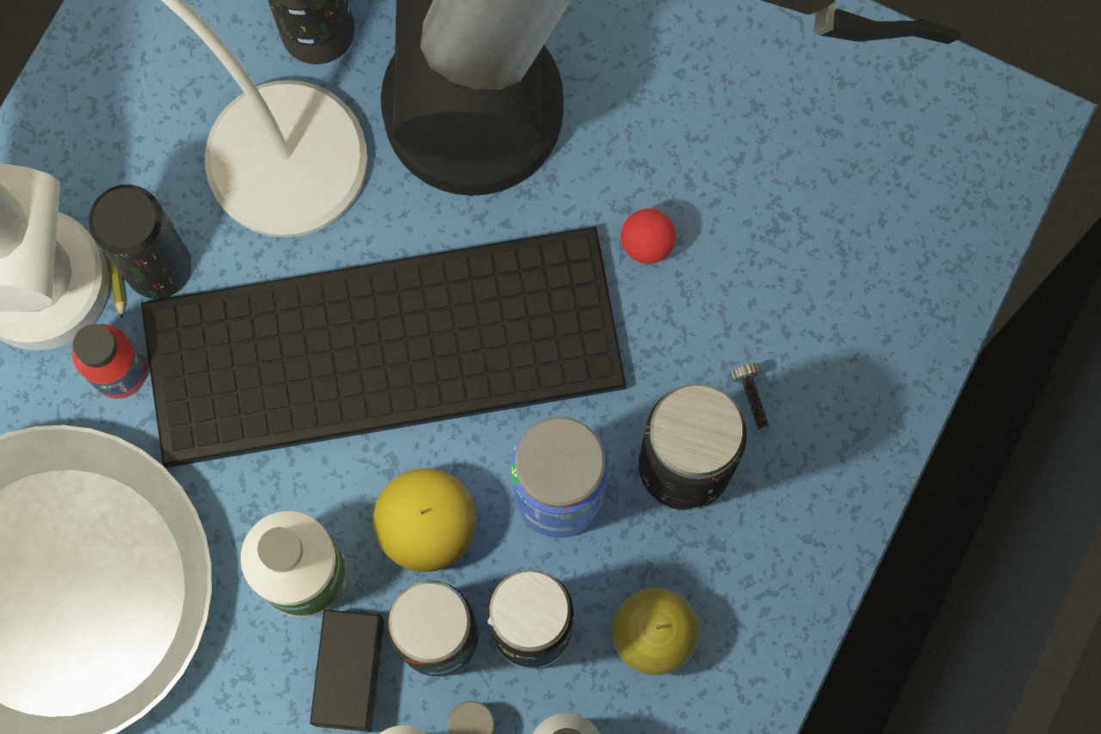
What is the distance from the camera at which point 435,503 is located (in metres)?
1.520

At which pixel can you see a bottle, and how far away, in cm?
[108,360], 152.8 cm

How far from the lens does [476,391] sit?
5.224 ft

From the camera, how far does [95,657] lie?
5.122 feet

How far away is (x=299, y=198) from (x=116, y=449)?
240 millimetres

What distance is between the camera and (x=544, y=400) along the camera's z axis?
1595 millimetres

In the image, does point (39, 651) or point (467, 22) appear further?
point (39, 651)

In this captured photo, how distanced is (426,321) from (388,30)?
0.812 ft

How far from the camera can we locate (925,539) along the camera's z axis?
201.5 cm

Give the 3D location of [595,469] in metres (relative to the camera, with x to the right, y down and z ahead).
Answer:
(0.031, 0.071, 1.446)

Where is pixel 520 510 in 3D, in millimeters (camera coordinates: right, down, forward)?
(-22, 107, 1555)

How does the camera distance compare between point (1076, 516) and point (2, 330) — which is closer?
point (1076, 516)

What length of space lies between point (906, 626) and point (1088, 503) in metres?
0.616

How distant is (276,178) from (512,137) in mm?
207

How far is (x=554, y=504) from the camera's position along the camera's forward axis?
1442 millimetres

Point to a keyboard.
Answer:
[381, 346]

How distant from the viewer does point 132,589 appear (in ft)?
5.159

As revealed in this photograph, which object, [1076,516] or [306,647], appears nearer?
[1076,516]

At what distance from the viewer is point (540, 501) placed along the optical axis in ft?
4.738
